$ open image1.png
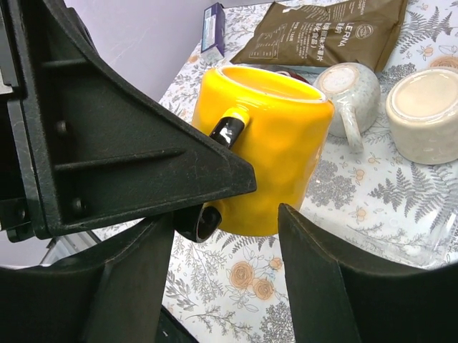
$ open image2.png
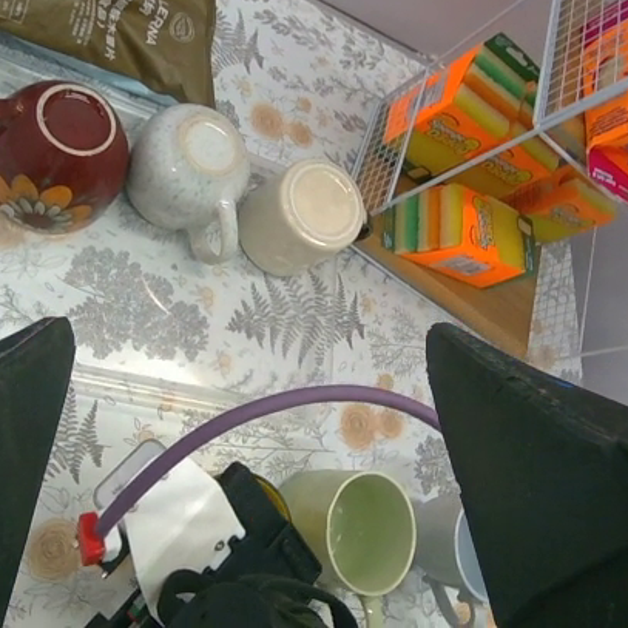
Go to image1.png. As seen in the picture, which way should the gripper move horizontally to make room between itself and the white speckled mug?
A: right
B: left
B: left
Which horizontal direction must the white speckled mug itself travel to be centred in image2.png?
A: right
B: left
A: right
